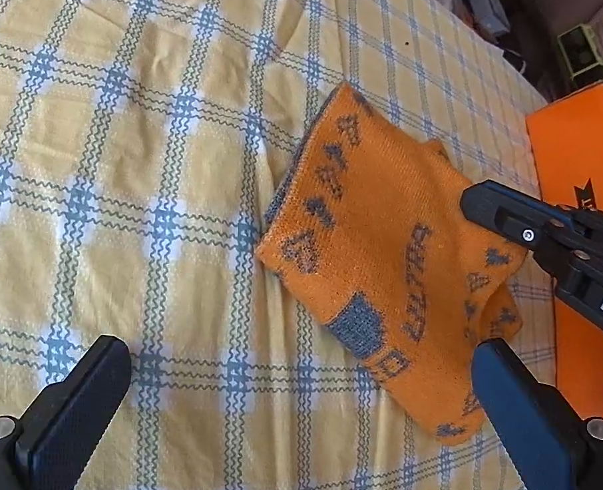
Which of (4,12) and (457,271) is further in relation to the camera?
(457,271)

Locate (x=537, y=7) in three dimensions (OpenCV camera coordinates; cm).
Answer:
(58.5, -57.4, 76.3)

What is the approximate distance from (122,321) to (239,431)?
0.052 meters

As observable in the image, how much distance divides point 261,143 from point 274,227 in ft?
0.142

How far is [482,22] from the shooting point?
2.532ft

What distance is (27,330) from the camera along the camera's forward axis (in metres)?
0.099

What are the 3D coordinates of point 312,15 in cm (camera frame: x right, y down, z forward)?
(0.6, -12.3, 19.7)

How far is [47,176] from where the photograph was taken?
111mm

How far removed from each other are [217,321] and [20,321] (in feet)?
0.210

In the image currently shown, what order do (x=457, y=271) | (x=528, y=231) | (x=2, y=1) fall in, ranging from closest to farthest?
(x=2, y=1)
(x=528, y=231)
(x=457, y=271)

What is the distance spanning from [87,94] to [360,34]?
6.44 inches

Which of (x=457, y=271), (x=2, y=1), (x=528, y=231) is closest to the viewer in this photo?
(x=2, y=1)

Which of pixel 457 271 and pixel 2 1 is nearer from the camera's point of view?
pixel 2 1

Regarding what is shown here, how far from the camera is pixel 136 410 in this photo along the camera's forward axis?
11.0 cm

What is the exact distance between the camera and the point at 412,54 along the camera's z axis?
0.248 m

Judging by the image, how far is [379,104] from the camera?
0.211 meters

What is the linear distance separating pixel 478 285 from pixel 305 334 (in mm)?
101

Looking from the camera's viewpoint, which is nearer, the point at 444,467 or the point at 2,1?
the point at 2,1

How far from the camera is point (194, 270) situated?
13.1 cm

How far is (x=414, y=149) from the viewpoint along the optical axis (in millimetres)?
183

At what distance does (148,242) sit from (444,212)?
0.133 m

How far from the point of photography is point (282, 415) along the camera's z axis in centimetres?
13.6

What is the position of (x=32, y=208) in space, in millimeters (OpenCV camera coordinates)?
(-82, -10, 106)
